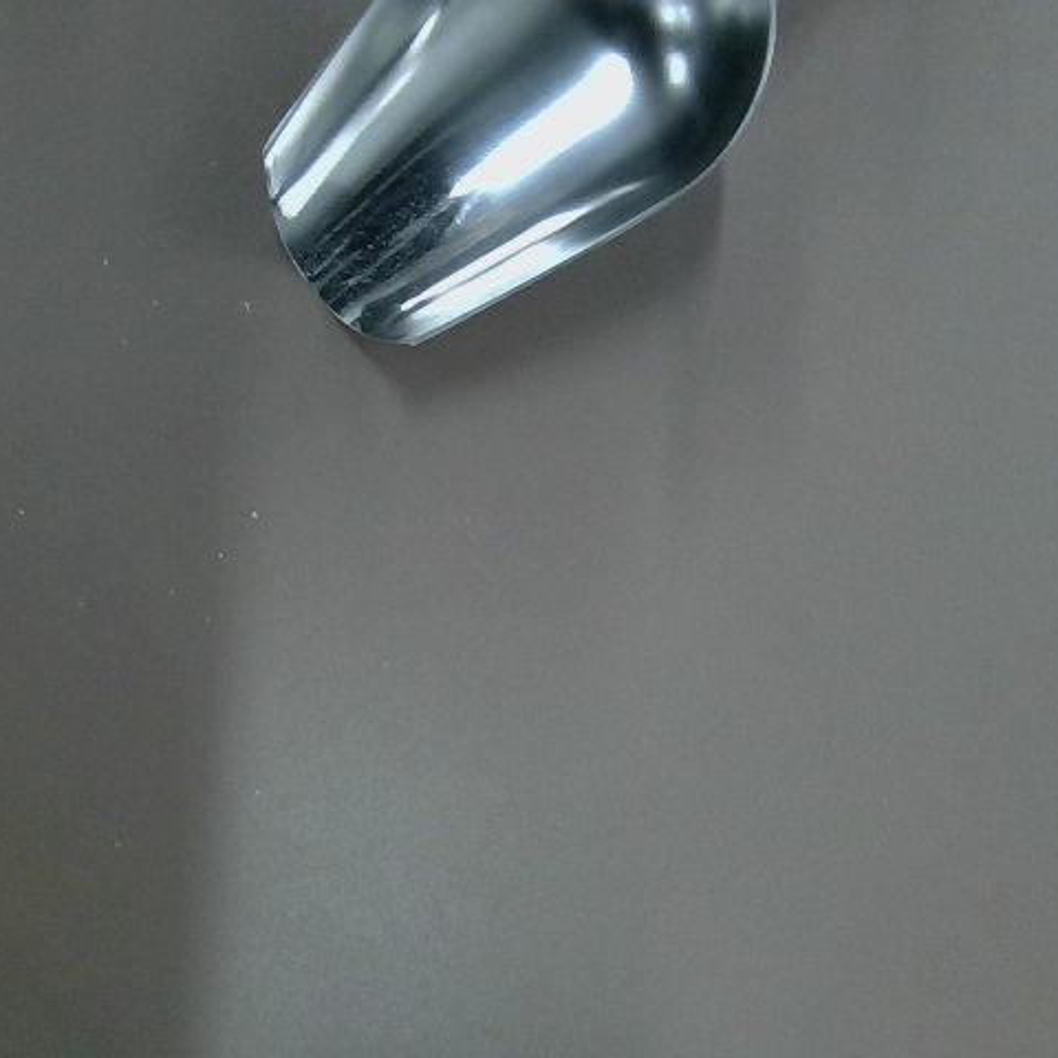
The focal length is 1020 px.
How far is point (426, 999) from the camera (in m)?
0.324
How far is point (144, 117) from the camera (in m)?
0.304
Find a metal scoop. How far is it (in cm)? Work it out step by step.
Location: (477, 142)
Edge pixels: (267, 171), (702, 171)
Apparent span = 702 - 267 = 435 px
True span: about 12.0 cm
Distance from the camera = focal length * true span / apparent span = 1020 * 12.0 / 435 = 28.1 cm
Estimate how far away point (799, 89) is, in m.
0.308
